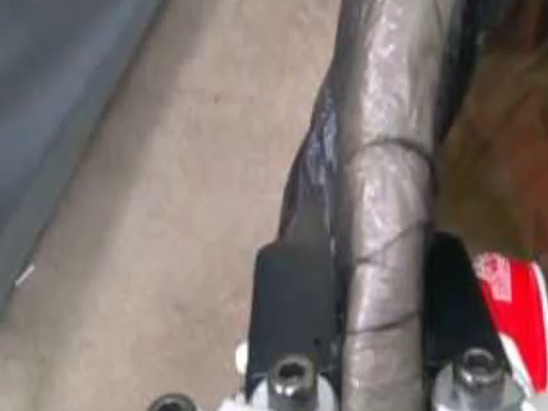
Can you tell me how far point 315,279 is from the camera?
120mm

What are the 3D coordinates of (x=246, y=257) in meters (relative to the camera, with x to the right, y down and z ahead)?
(-0.026, 0.040, 0.637)

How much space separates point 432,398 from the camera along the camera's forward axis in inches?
3.89

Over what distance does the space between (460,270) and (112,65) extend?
56.4cm

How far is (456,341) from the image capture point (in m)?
0.11

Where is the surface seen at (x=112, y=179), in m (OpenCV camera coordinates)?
(-0.178, -0.021, 0.702)

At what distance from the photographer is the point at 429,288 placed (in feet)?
0.37

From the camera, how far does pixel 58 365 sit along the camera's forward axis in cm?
59.8

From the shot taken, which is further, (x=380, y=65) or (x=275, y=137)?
(x=275, y=137)

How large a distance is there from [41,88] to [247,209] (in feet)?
0.77

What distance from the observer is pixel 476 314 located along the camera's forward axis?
110mm

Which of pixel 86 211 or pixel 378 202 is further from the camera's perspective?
pixel 86 211

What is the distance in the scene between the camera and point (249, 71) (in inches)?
30.91

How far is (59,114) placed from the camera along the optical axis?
0.55m

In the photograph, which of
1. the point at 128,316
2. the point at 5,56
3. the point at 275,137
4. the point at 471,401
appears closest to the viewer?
the point at 471,401

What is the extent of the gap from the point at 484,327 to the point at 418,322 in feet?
0.04

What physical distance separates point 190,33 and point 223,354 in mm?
378

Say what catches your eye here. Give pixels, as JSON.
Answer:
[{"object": "red-white carton", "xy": [517, 300]}]
